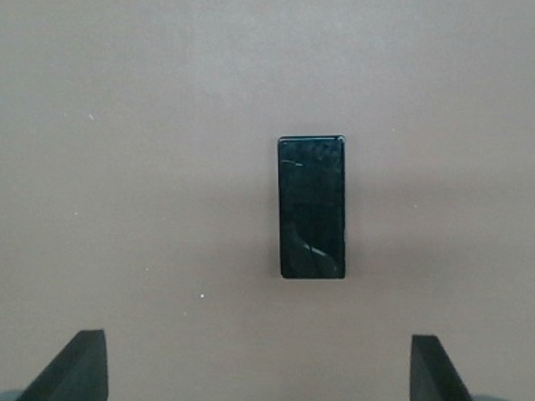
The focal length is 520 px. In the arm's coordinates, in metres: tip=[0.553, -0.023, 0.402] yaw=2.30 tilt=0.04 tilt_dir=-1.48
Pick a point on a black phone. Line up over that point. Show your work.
Black phone: at (310, 162)
Going straight down, the gripper lands at: (297, 180)
Offset right in the image ≈ 0.015 m
Offset up in the image ≈ 0.020 m
Image right, in the arm's axes = (cos(yaw), sin(yaw)) = (cos(2.30), sin(2.30)) = (-0.666, 0.746)
Image up, in the arm's axes = (-sin(yaw), cos(yaw)) = (-0.746, -0.666)
Move = offset right × image right + offset up × image up = 0.015 × (-0.666, 0.746) + 0.020 × (-0.746, -0.666) = (-0.025, -0.002) m
New position = tip + move = (0.553, -0.023) + (-0.025, -0.002) = (0.528, -0.025) m
Length of the move = √((-0.025)² + (-0.002)²) = 0.025 m
Lined up before moving (within 0.02 m)? 0.025 ≥ 0.02, so no
